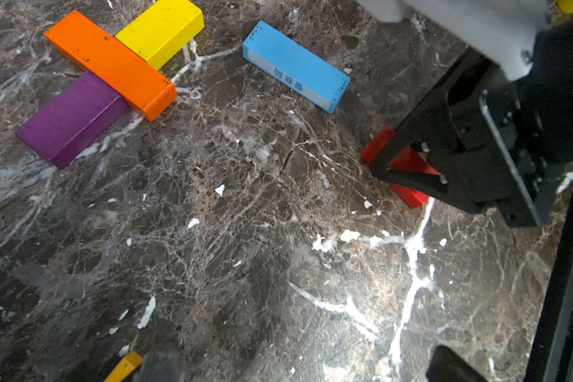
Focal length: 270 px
Operator: Compared to 0.07 meters, is the loose blue block wider? Yes or no?
Robot: no
Operator: Find the distance between the loose blue block and the camera. Give it in metres.
Robot: around 0.212 meters
Operator: What's the span of the loose blue block along its longest direction? Give it in metres.
Robot: around 0.087 meters
